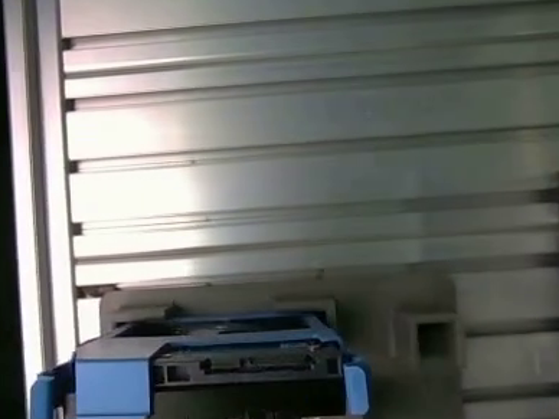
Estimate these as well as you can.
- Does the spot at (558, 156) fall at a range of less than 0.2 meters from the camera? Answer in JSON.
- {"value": false}
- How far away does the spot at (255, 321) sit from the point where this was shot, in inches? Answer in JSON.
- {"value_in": 12.0}
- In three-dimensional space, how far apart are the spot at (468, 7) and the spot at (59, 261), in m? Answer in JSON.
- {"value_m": 0.303}
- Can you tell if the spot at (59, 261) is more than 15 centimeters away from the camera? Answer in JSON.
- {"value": true}
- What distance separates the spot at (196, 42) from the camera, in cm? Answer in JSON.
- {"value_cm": 36.1}
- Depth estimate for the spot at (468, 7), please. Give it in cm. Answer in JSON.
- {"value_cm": 36.9}
